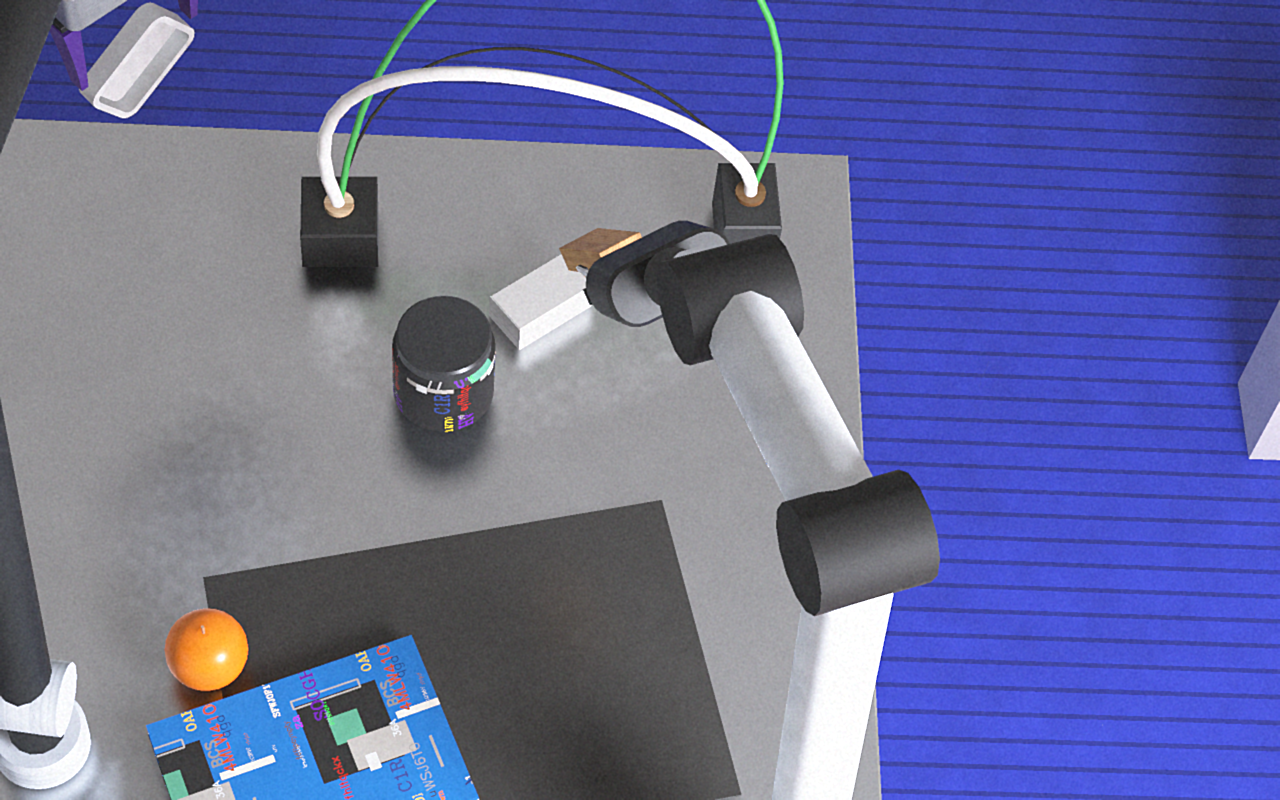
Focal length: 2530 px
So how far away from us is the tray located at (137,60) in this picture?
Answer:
Maybe 2.1 m.
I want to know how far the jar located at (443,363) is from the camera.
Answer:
The depth is 2.2 m.
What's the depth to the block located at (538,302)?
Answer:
The block located at (538,302) sits about 2.3 m away.
